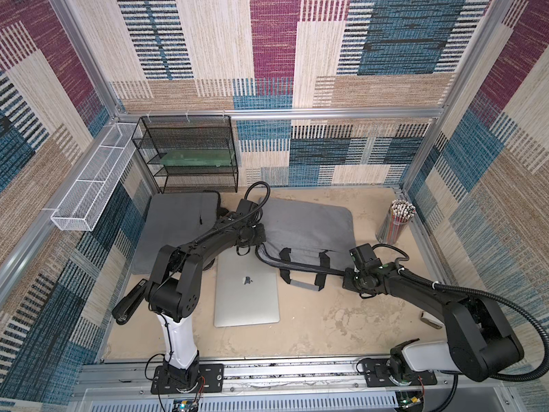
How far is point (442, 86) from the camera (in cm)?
90.7
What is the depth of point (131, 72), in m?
0.847
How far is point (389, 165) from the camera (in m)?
1.186
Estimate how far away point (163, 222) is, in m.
1.097
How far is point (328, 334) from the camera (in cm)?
82.8
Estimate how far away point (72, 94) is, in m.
0.755
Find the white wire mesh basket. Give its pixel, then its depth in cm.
(79, 207), 71.9 cm
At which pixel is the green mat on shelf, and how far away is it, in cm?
(172, 157), 100.7 cm
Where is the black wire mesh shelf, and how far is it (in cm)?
(184, 155), 99.7 cm
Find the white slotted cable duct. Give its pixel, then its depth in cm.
(356, 401), 71.9 cm
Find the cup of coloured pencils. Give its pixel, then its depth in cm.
(400, 213), 90.2 cm
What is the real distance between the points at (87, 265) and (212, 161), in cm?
51.8
